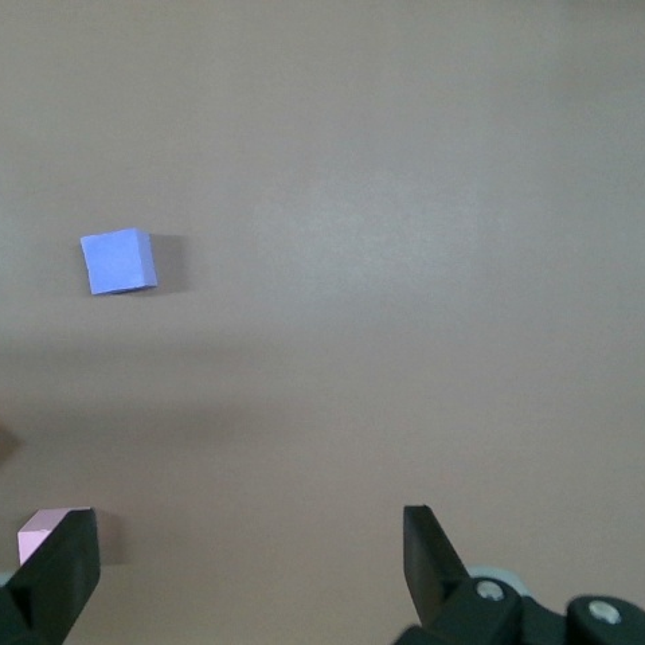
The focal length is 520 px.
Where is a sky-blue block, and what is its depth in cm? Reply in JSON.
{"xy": [120, 265], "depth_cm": 54.9}
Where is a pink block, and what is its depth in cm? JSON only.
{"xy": [43, 516], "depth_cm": 60.6}
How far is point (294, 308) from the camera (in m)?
0.61
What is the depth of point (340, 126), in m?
0.60
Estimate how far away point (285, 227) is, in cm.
60.6
